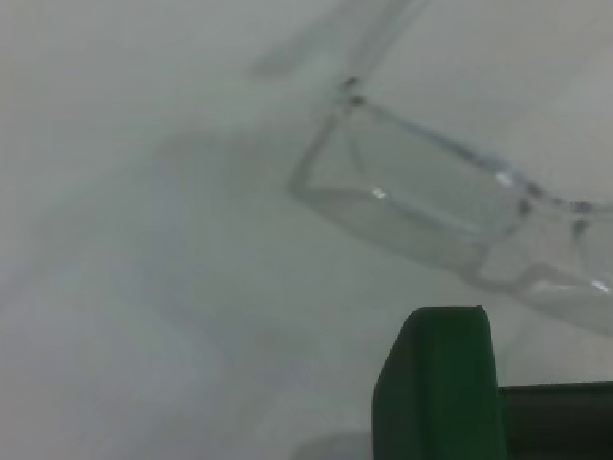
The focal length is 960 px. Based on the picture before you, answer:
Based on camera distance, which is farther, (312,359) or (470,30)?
(470,30)

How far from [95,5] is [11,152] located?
0.226 feet

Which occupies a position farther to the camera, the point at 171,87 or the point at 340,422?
the point at 171,87

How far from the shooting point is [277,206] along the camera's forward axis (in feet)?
1.035

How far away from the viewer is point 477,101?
1.081 ft

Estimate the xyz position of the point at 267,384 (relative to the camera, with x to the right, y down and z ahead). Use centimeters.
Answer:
(-1.2, 4.7, 28.8)

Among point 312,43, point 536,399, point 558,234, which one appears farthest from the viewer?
point 312,43

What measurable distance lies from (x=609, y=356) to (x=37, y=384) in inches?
6.70

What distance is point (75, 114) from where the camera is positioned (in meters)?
0.339

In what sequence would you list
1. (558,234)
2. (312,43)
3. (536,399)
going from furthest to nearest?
1. (312,43)
2. (558,234)
3. (536,399)

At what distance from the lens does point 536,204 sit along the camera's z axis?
309 millimetres

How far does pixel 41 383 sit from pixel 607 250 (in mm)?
177

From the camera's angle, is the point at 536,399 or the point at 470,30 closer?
the point at 536,399

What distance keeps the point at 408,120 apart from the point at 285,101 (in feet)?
0.141

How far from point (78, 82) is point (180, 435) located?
13.8 centimetres

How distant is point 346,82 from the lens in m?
0.337

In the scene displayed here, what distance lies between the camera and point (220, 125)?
33.2cm

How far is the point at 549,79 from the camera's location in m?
0.331

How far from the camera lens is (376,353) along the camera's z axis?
29.0cm

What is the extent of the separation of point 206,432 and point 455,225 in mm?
101

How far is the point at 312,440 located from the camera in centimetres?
27.9

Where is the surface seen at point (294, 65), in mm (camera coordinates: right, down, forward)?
(-4, -58, 342)

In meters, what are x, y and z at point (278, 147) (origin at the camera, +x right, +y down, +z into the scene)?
(-0.009, -0.028, 0.326)
